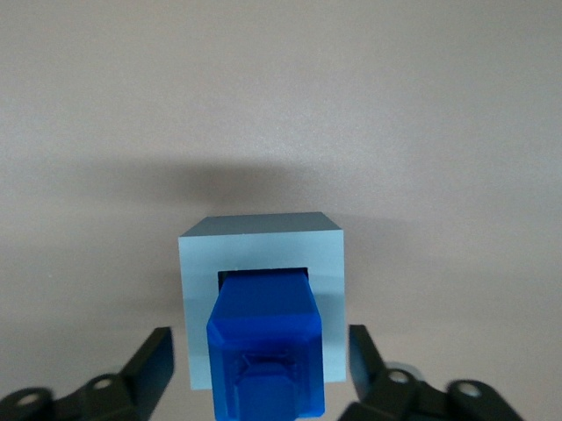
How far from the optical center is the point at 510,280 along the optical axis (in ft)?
0.904

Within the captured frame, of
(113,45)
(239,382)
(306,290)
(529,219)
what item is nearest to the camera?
(239,382)

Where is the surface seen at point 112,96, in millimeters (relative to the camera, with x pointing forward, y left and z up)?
(251, 129, 85)

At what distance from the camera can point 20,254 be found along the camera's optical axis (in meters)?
0.259

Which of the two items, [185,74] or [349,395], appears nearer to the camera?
[185,74]

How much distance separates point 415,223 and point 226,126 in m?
0.166

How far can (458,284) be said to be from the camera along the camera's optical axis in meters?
0.274

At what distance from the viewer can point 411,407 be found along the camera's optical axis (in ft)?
0.285

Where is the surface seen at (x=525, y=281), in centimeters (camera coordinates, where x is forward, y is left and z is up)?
(27.6, -19.8, -5.9)

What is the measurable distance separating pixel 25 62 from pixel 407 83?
0.934 ft

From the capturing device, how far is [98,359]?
269mm

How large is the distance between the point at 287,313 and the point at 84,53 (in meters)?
0.244

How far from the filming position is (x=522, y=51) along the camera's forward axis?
260 mm

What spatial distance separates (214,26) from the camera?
0.818 ft

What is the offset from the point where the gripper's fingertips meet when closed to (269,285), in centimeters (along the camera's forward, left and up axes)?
(1.5, -0.2, 1.6)

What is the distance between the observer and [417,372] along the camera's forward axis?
279 mm

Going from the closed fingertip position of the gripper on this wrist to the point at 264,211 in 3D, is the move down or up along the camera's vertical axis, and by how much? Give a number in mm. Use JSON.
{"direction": "up", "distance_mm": 53}

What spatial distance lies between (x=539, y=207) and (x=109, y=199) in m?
0.341

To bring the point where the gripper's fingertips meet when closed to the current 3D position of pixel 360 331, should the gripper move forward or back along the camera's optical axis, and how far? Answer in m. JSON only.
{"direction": "back", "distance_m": 0.025}

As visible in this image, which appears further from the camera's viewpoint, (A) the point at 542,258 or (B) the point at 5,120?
(A) the point at 542,258

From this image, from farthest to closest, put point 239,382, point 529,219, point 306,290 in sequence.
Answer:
point 529,219 > point 306,290 > point 239,382

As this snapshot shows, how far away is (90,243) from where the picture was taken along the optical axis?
260 millimetres

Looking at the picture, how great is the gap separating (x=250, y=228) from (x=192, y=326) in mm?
65

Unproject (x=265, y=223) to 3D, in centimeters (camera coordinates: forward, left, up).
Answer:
(22.0, 1.3, -0.8)

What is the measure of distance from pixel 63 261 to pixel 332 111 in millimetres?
238

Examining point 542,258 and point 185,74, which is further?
point 542,258

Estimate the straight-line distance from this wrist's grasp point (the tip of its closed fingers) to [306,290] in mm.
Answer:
26
